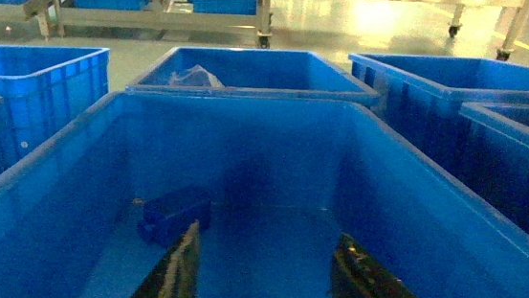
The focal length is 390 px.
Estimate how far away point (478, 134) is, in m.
0.473
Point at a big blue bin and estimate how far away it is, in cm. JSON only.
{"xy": [313, 80], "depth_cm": 87.5}
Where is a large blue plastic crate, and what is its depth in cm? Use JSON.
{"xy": [47, 84], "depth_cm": 64.0}
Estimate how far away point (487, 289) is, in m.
0.229
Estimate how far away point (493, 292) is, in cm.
22.4
